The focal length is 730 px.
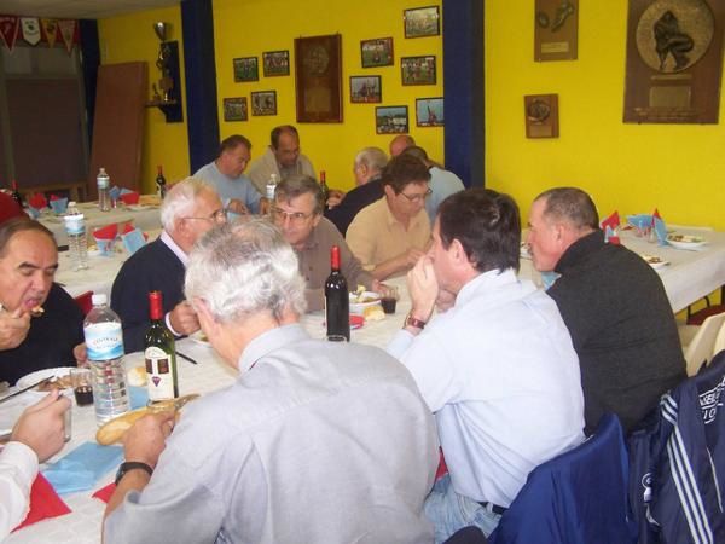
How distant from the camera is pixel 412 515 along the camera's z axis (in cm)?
136

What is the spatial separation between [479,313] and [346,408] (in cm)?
60

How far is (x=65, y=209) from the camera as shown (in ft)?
18.8

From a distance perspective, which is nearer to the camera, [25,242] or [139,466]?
[139,466]

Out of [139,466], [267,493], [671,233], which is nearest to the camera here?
[267,493]

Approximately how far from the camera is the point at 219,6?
7562mm

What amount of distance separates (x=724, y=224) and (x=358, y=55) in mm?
3370

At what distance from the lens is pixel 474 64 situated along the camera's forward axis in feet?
18.3

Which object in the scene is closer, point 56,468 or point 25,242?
point 56,468

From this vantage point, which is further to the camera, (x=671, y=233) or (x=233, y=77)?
(x=233, y=77)

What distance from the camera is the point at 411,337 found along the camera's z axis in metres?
2.09

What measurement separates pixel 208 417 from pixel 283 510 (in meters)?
0.20

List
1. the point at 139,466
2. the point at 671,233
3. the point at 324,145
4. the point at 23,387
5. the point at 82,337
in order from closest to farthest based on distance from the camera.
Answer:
1. the point at 139,466
2. the point at 23,387
3. the point at 82,337
4. the point at 671,233
5. the point at 324,145

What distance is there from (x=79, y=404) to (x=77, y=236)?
2.04m

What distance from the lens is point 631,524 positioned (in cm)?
192

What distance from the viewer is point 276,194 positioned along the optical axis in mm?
3230

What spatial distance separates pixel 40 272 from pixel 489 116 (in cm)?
419

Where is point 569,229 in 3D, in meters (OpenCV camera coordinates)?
(0.79, -0.16, 2.79)

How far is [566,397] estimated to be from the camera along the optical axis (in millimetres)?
1771

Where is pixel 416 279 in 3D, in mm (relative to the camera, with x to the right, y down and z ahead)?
(163, 24, 2205)

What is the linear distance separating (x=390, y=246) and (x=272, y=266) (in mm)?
2604

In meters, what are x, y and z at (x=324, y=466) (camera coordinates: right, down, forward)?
(-0.06, 0.32, 1.22)

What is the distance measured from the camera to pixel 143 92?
28.3 feet
